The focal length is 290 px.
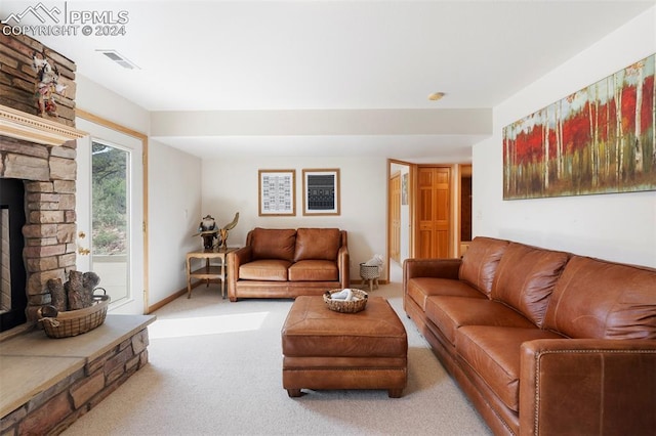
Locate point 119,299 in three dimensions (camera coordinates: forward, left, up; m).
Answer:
(2.96, 2.12, -0.83)

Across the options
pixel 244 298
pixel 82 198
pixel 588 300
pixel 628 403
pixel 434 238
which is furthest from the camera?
pixel 434 238

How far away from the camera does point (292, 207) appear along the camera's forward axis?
470 cm

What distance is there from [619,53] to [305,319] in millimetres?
2653

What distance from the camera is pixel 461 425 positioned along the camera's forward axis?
5.33ft

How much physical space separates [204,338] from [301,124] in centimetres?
244

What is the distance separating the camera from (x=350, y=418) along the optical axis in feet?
5.50

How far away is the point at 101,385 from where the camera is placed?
183 cm

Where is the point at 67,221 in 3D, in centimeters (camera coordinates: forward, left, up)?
(217, 195, -3)

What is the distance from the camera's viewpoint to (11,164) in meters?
1.80

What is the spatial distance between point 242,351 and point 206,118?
2543 millimetres

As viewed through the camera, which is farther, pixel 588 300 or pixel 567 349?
pixel 588 300

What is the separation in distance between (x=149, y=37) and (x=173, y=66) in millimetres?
385

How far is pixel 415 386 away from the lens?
197 centimetres

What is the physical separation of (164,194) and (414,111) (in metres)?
3.22

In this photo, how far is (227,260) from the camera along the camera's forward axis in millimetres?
3957

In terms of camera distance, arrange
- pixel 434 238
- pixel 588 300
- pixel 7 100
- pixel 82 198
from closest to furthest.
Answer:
pixel 588 300
pixel 7 100
pixel 82 198
pixel 434 238

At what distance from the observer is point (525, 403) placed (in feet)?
3.98

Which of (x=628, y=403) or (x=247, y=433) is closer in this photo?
(x=628, y=403)

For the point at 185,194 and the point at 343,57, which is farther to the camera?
the point at 185,194

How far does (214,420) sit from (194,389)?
1.24ft

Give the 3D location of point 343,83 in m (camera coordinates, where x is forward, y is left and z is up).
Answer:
(2.65, -0.14, 1.23)

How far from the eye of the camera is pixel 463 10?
1.68 m
